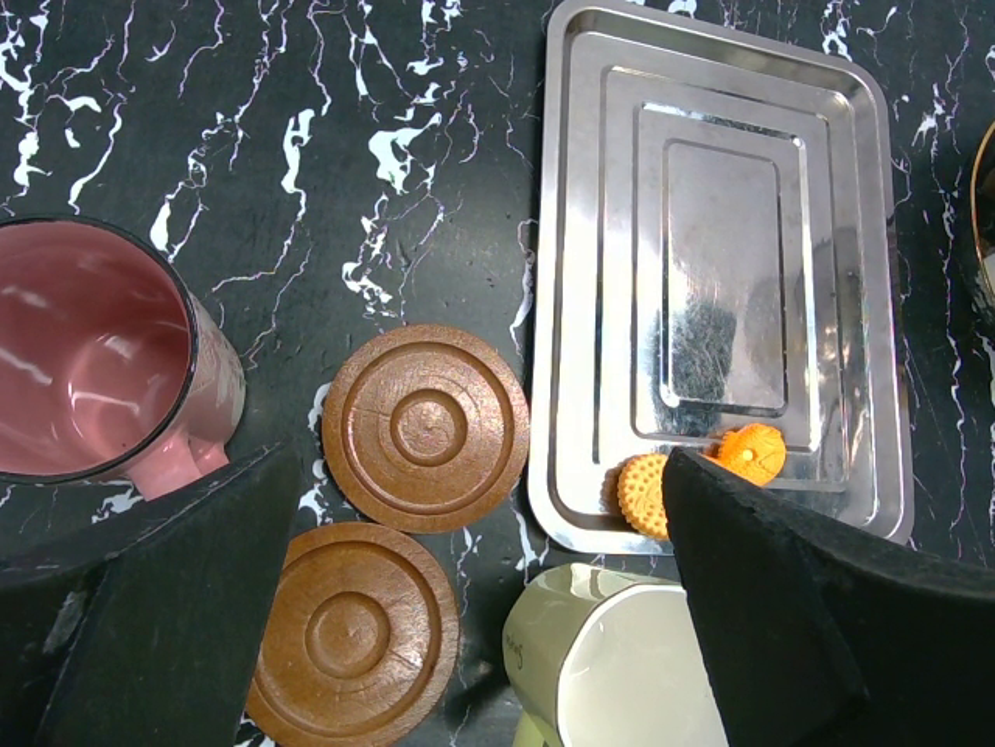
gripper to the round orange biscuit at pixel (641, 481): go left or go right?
Right

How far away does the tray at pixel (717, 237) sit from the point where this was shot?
15.5 in

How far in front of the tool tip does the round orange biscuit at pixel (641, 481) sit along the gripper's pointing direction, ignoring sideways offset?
3.6 in

